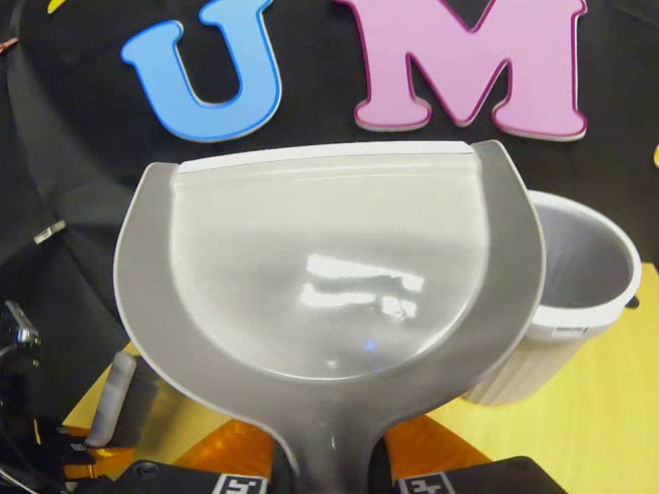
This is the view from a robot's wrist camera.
The scene depth at the dustpan at (328, 271) is 6 inches.
Of the spot at pixel (314, 472) and the spot at pixel (331, 16), the shallower in depth is the spot at pixel (314, 472).
The segment joining the spot at pixel (349, 12) and the dustpan at (328, 271) has a length of 17 inches.
Looking through the camera, the spot at pixel (545, 426) is about 11 inches away.
Measured in 3D, the distance from the spot at pixel (545, 426) to the spot at pixel (331, 16) is 28 inches.
